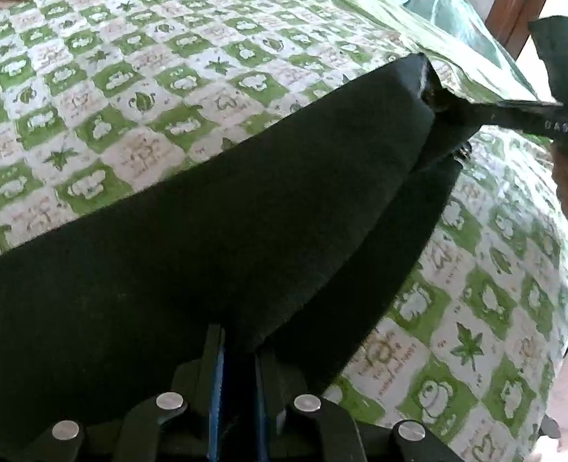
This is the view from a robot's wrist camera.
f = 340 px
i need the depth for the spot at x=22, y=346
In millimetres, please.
116 millimetres

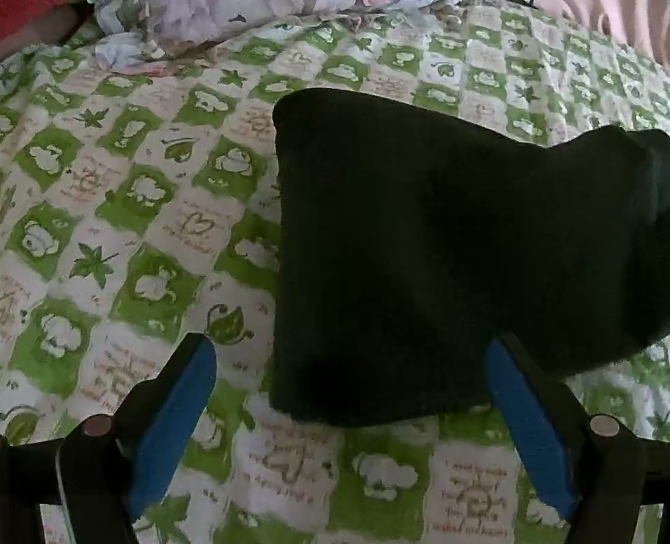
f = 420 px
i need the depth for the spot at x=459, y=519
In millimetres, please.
155 millimetres

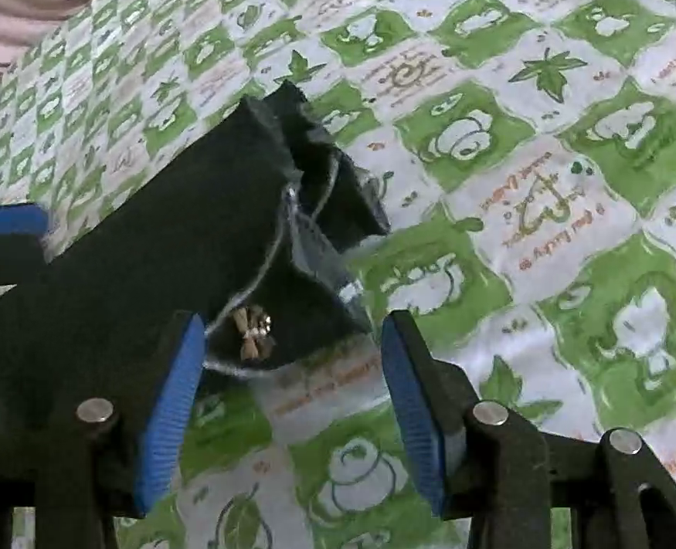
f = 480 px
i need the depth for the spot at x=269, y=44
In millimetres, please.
252 millimetres

